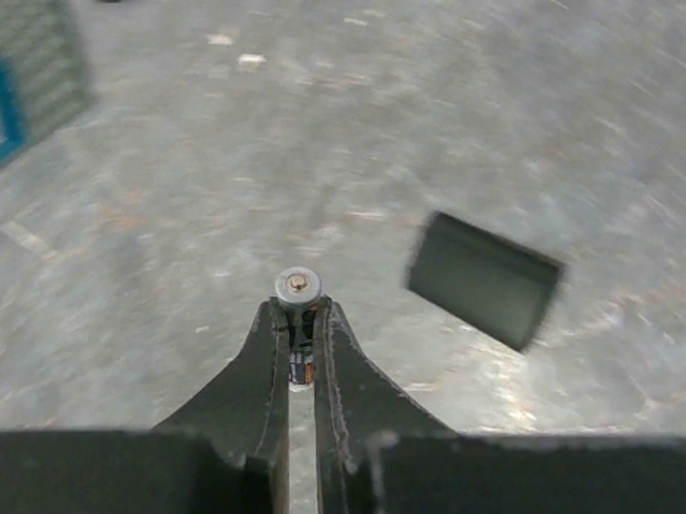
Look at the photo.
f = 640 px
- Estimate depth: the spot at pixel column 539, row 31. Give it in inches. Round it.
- 10 in.
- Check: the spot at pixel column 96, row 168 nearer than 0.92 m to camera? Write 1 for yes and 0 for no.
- 1
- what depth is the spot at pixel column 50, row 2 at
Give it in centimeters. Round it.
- 40 cm.
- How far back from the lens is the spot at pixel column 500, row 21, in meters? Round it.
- 0.27 m.
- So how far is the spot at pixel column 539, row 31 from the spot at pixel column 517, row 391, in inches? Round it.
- 6 in.
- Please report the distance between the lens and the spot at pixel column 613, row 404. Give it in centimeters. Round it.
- 26 cm.
